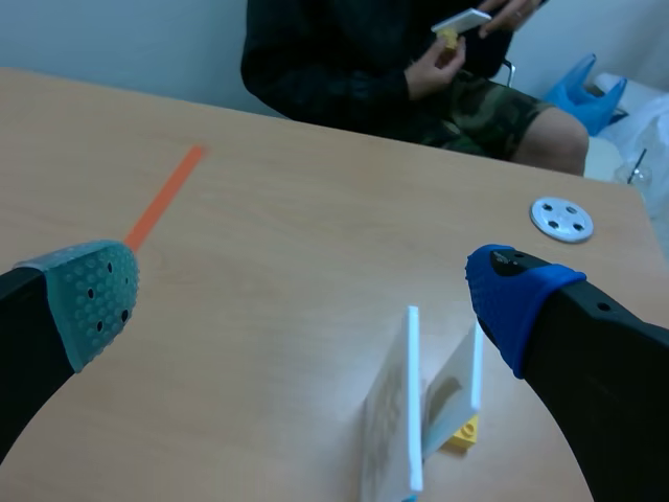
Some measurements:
- The grey disc seen at [561, 219] or the point at [393, 132], which one's closer?
- The grey disc seen at [561, 219].
- I'm wondering how far the grey disc seen at [561, 219] is from the point at [204, 178]. Roughly is fine.
- 454 mm.
- depth from camera for the point at [204, 178]
Roughly is fine.
- 512 mm.
- Say how much deeper the point at [603, 27] sits than the point at [15, 296]. Roughly is fine.
- 1012 mm.
- Guess how far the point at [584, 43] is from the lens. Roughly is fine.
- 1119 mm.
- Would you say the point at [218, 52] or the point at [240, 236] is farther from the camera?
- The point at [218, 52].
